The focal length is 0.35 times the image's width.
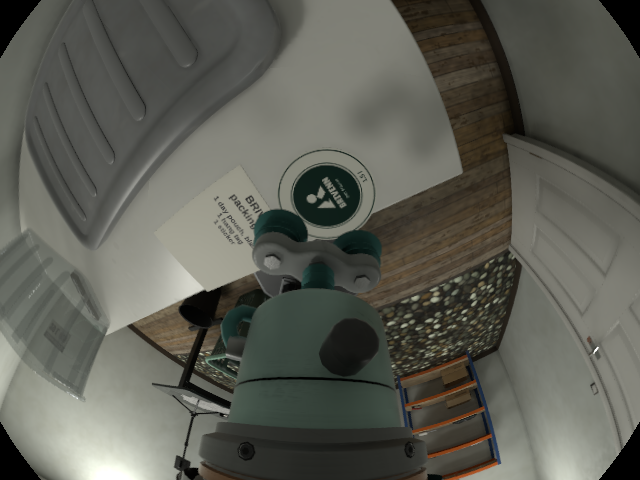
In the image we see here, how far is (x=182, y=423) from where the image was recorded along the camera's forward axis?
1.894m

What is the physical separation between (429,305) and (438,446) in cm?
216.6

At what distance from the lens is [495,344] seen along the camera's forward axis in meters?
2.191

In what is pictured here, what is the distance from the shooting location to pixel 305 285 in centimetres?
9.7

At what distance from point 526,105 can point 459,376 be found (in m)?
2.840

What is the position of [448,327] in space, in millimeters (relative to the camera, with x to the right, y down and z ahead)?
(1251, 852, 1793)

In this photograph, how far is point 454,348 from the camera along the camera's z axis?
208.5cm

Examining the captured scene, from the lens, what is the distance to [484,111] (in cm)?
77.9

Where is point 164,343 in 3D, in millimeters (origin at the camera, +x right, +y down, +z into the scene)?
(-2063, 1373, 2211)

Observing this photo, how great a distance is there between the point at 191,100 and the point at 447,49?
115.8 centimetres

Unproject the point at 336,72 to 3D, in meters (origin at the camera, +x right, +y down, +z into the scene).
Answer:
(0.012, -0.124, 0.131)

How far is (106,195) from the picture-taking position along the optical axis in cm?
16.3

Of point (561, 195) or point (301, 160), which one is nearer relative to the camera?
point (301, 160)

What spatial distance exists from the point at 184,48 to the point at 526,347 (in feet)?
8.988

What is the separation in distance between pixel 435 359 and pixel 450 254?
176.4 cm

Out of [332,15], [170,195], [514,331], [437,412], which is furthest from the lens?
[437,412]

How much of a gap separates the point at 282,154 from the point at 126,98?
0.157 metres

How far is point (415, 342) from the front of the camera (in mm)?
1917

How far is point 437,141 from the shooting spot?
6.19 inches

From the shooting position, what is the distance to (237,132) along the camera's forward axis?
15.8cm

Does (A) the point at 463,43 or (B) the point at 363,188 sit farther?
(A) the point at 463,43

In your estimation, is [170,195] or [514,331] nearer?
[170,195]

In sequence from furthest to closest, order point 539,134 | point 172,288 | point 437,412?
point 437,412, point 539,134, point 172,288
